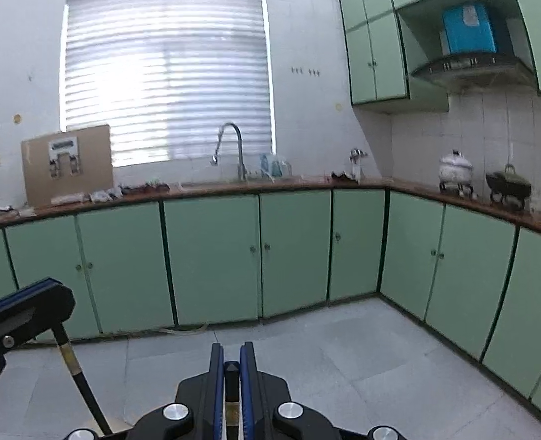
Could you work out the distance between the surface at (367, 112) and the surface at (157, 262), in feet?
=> Approx. 6.5 feet.
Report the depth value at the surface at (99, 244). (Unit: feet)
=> Approx. 4.4 feet.
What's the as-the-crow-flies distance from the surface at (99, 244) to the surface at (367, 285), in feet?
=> Approx. 5.5 feet.
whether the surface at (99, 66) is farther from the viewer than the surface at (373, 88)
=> Nope.
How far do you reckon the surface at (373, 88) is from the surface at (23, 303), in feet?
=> Approx. 7.7 feet.
